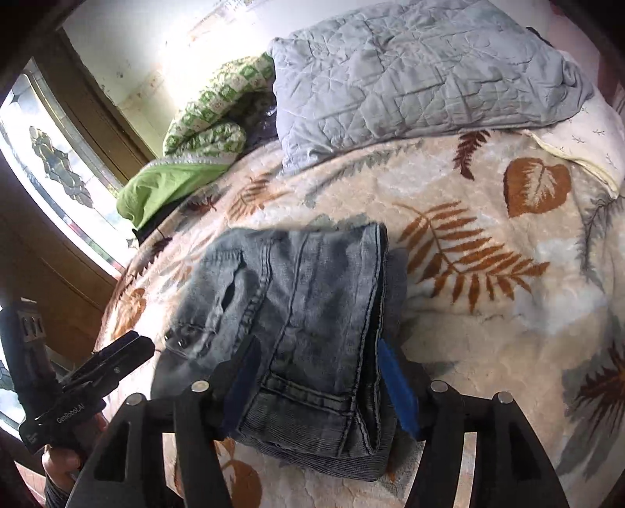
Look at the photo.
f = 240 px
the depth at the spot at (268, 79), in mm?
456 millimeters.

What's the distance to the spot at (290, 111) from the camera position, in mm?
363 millimeters.

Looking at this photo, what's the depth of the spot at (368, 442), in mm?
118 millimeters.

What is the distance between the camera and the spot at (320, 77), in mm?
325 millimeters.

